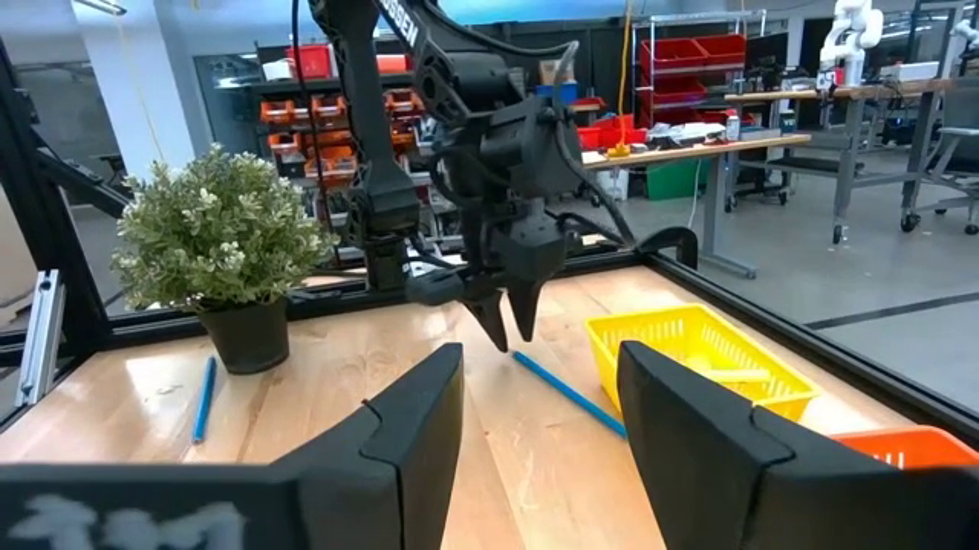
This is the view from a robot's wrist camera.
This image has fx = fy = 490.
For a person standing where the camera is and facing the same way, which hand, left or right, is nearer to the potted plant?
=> Left.
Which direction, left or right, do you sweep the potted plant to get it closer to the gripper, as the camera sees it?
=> Right.
